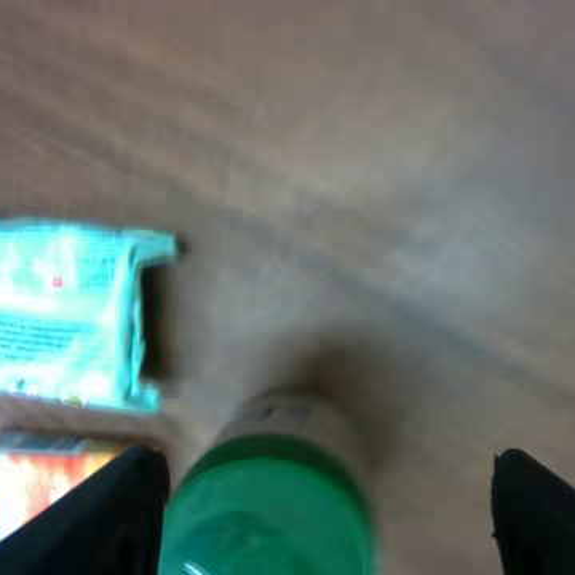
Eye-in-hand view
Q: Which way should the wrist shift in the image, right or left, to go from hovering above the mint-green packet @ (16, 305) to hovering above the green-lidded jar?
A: right
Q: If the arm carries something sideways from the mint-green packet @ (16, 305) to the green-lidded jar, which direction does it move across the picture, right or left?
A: right
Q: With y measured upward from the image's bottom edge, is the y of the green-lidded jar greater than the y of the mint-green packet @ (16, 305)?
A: no
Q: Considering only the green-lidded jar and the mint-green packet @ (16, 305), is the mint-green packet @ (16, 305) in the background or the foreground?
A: the background
